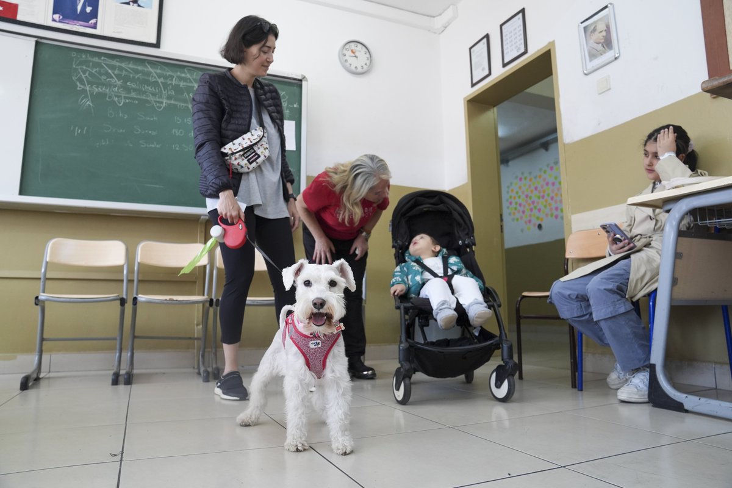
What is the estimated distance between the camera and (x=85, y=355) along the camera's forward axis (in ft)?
11.0

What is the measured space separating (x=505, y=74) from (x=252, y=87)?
7.77ft

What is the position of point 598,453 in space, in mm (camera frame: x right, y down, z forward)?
(705, 635, 1393)

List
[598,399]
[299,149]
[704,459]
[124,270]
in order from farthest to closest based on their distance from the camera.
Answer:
[299,149], [124,270], [598,399], [704,459]

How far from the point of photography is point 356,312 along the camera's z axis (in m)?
2.90

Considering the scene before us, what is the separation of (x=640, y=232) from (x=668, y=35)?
1183mm

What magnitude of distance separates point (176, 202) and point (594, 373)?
10.7 ft

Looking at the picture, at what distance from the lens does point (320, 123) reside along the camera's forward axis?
4172mm

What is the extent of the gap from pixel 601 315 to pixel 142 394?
2389mm

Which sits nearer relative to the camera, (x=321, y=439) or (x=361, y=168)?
(x=321, y=439)

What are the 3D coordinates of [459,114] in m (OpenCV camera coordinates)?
(0.90, -1.25, 4.46)

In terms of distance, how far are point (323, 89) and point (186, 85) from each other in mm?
1191

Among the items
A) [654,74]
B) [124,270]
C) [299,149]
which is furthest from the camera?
[299,149]

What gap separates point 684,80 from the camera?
99.3 inches

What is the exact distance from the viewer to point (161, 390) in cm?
263

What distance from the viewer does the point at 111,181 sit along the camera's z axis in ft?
11.2

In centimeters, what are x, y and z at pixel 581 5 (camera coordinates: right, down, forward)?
(149, -164, 317)

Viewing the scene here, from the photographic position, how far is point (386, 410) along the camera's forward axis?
80.0 inches

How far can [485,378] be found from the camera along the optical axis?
291 centimetres

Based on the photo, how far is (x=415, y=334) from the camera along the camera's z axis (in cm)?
271

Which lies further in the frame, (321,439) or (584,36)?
(584,36)

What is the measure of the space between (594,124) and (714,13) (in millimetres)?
864

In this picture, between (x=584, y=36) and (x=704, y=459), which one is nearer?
(x=704, y=459)
